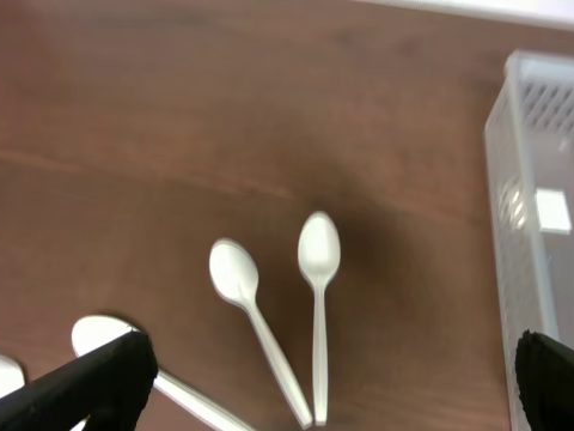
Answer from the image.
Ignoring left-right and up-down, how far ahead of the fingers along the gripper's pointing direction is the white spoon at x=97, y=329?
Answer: The white spoon at x=97, y=329 is 16 cm ahead.
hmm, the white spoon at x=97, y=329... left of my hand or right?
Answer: Confirmed: left.
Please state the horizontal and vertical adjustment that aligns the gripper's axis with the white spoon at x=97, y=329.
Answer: Move the gripper 18 cm to the left and 14 cm down.
